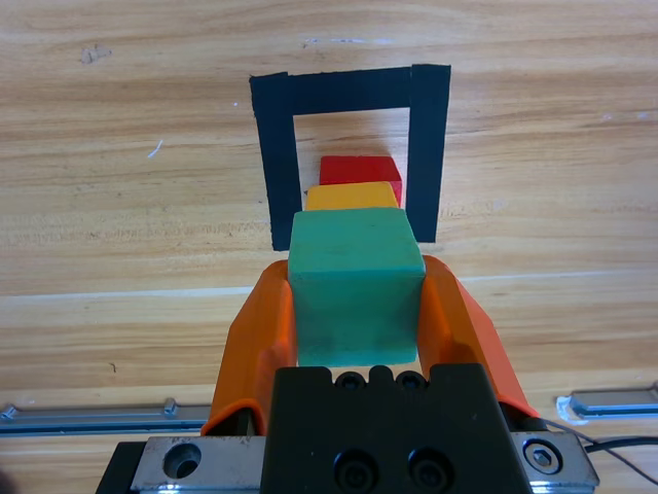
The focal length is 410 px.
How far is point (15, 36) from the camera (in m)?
0.198
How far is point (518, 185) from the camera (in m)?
0.235
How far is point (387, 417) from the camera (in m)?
0.070
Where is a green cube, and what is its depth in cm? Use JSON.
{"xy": [357, 283], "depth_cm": 12.2}
